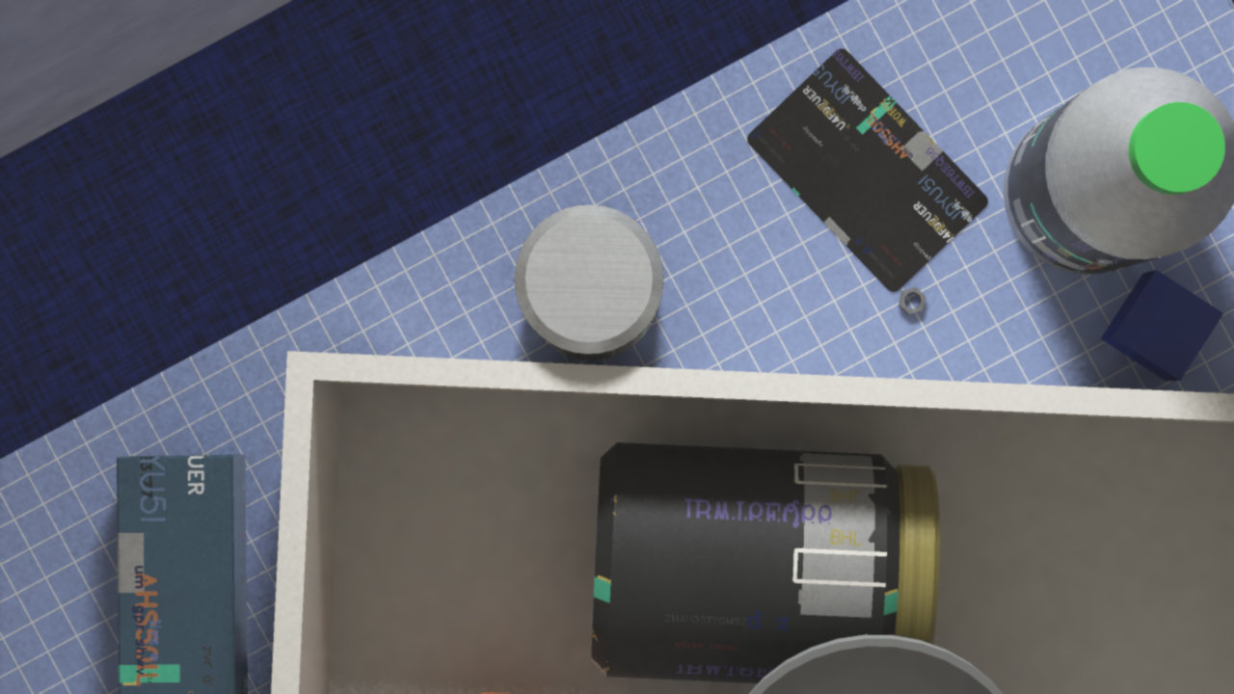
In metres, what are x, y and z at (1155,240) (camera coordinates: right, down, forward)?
(0.187, -0.037, 1.083)

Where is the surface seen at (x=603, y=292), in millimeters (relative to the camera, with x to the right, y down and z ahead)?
(-5, -19, 1101)

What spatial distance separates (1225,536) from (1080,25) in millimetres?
211

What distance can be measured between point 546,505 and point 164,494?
0.493 feet

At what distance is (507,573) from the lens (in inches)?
48.41

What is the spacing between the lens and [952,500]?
123.0 centimetres

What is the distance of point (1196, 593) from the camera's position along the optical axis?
1.23 metres

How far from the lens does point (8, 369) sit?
6.925ft

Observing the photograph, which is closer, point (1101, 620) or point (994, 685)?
point (994, 685)

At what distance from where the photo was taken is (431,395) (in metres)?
1.23

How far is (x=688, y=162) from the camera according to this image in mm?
1236

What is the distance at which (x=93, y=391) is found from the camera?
6.924 ft

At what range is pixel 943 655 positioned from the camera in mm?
1096

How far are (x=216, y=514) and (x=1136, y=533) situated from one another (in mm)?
361

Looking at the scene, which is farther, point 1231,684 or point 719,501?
point 1231,684

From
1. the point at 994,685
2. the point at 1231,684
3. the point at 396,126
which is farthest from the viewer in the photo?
the point at 396,126

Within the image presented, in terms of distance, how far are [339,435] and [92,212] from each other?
0.93 metres
